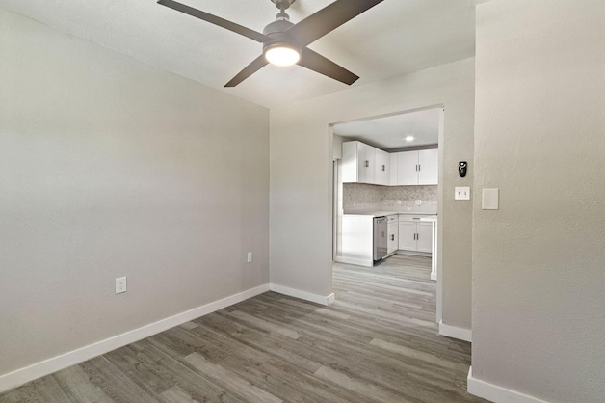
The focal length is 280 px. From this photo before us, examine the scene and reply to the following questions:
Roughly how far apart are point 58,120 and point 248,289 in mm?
2472

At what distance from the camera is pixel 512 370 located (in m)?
1.66

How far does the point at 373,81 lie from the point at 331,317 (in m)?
2.49

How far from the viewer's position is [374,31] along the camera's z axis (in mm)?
2028

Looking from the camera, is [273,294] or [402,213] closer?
[273,294]

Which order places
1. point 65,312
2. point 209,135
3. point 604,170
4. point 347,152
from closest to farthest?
point 604,170 → point 65,312 → point 209,135 → point 347,152

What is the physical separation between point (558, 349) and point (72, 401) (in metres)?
2.84

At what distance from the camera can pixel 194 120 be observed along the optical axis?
9.56ft

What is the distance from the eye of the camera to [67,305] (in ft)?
6.93

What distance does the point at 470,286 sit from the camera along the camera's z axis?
2.46 m

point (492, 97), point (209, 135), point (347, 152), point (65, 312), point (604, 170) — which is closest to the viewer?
point (604, 170)

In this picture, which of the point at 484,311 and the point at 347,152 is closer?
the point at 484,311

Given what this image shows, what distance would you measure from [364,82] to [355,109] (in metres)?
0.28

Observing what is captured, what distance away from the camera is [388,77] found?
2840 millimetres

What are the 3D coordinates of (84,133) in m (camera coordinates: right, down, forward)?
(-1.67, -0.52, 2.19)

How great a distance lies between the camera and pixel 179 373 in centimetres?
201

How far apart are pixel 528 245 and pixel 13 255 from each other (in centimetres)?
322

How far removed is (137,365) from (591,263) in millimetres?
2945

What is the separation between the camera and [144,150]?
99.6 inches

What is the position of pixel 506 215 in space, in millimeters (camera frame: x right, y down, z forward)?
(1217, 84, 1685)

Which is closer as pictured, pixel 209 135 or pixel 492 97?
pixel 492 97

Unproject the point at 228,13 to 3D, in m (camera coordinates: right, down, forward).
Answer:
(-0.48, -1.21, 1.84)

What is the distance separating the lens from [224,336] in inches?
100.0
